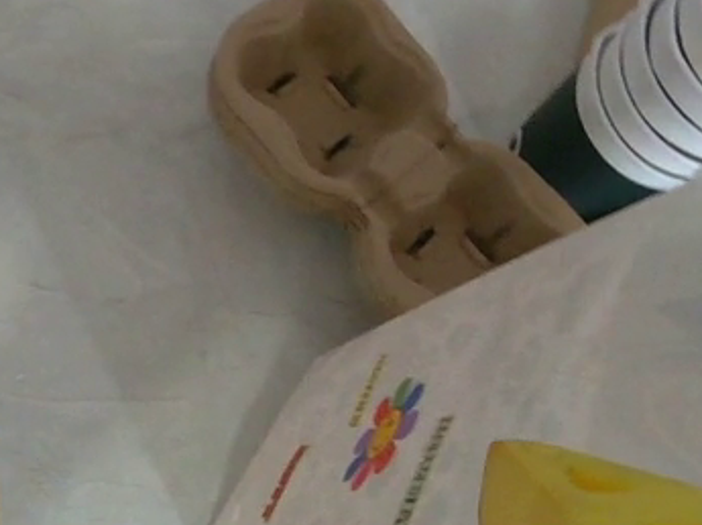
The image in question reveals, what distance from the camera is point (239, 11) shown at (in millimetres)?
458

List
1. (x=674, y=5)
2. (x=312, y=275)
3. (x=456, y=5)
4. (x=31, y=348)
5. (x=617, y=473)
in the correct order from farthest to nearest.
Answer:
1. (x=456, y=5)
2. (x=312, y=275)
3. (x=31, y=348)
4. (x=674, y=5)
5. (x=617, y=473)

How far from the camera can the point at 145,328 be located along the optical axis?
39.4 centimetres

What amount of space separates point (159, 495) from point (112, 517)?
0.077ft

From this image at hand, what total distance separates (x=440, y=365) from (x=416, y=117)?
0.630 ft

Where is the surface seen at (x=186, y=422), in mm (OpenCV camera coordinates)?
(-81, 78, 391)

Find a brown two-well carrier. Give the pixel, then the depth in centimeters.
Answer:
[375, 151], 39.0 centimeters

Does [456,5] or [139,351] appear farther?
[456,5]

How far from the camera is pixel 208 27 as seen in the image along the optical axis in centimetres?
44.8

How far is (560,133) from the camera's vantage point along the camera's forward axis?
16.60 inches

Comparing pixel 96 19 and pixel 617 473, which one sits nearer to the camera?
pixel 617 473

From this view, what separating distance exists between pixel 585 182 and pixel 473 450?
261 millimetres

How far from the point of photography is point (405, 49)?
15.93 inches

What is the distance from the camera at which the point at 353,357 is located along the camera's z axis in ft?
1.126

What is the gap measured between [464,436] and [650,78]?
221 mm

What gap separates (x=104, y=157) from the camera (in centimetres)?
40.7

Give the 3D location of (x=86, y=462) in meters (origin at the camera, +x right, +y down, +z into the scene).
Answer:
(-0.123, 0.094, 0.369)

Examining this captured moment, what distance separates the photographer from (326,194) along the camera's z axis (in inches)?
14.71
